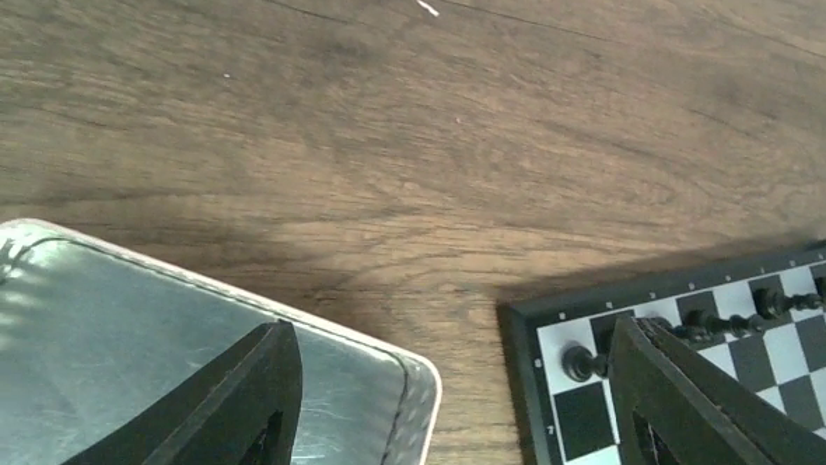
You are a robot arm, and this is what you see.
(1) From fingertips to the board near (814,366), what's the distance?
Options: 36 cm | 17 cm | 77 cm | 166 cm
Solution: 36 cm
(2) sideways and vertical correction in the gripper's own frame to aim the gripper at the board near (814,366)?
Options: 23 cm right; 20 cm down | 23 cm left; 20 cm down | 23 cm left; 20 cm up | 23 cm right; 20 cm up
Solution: 23 cm right; 20 cm down
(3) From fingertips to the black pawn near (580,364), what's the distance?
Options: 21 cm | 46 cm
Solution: 21 cm
